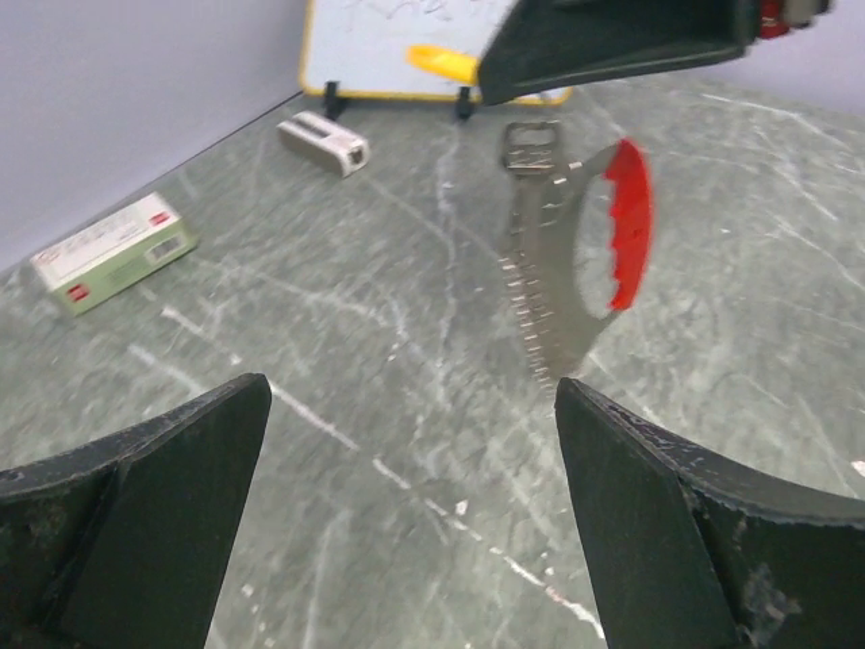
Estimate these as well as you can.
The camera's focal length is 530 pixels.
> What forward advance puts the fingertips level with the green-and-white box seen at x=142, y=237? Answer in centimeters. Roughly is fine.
Only counting the approach direction, the green-and-white box seen at x=142, y=237 is forward of the fingertip plane by 25 centimeters.
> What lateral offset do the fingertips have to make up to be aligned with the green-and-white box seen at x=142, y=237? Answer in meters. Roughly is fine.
The lateral shift required before the jaws line up with the green-and-white box seen at x=142, y=237 is 0.24 meters to the left.
